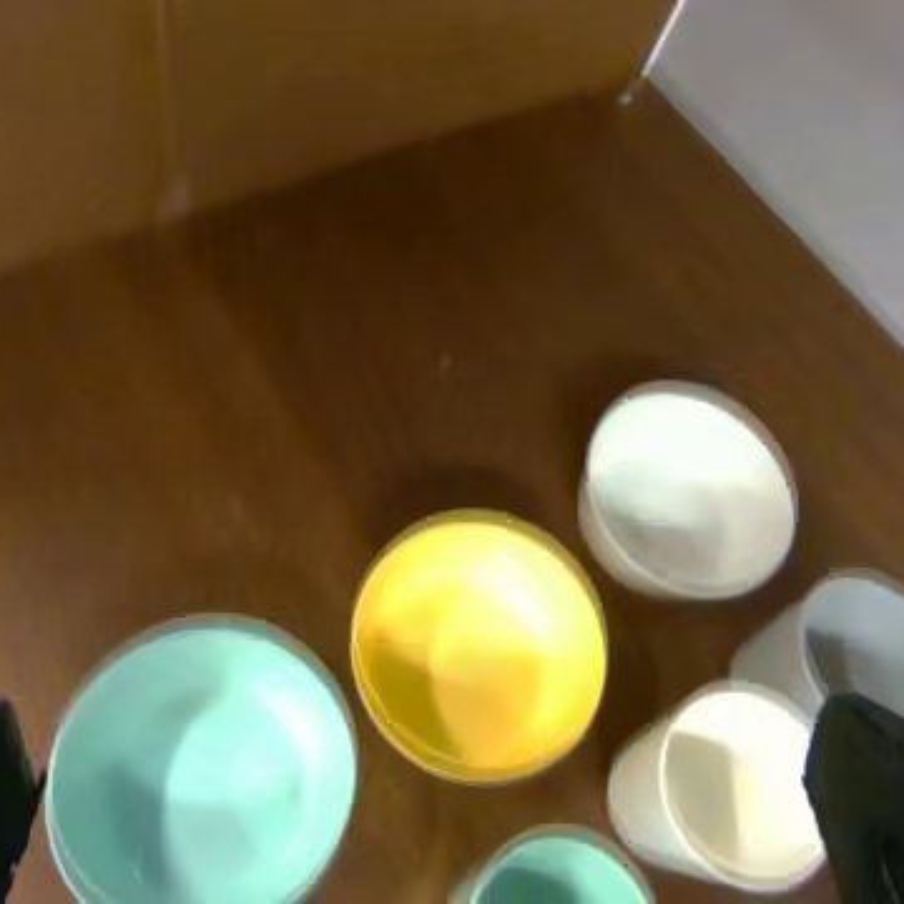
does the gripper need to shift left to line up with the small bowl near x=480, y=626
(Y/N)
N.
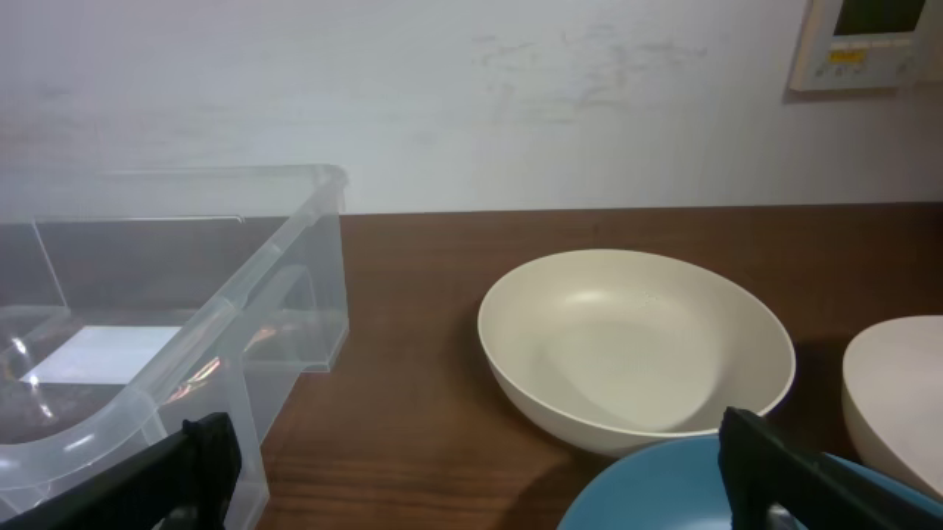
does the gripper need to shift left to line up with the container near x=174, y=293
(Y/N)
Y.
